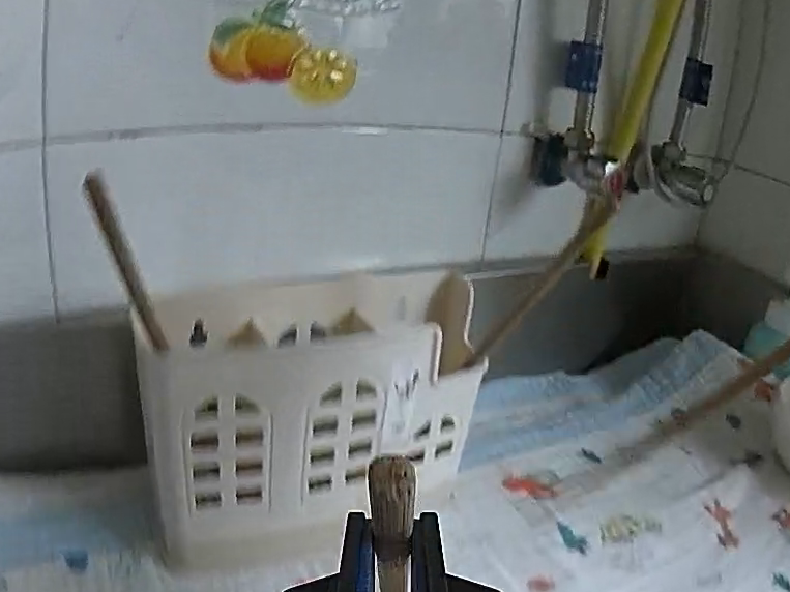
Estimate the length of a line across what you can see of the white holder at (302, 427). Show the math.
Actual size ≈ 15.0 cm
Opposite edges: (302, 283), (330, 544)
Size in the image = √((330 − 302)² + (544 − 283)²) = 262 px
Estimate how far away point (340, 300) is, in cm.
36.4
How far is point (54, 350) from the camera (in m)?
0.343
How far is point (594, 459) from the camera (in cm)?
48.0
